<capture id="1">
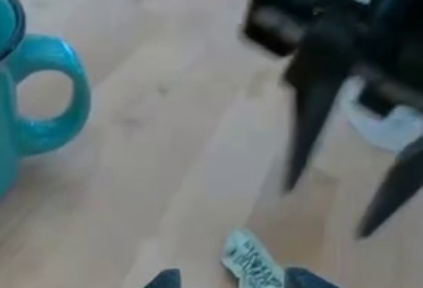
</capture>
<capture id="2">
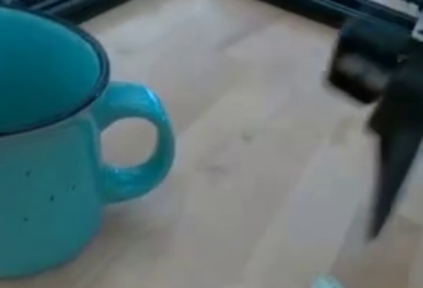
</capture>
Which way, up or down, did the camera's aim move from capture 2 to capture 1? Down.
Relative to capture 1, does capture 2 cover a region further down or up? Up.
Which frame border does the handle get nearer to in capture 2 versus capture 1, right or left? Right.
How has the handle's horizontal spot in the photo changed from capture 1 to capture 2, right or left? Right.
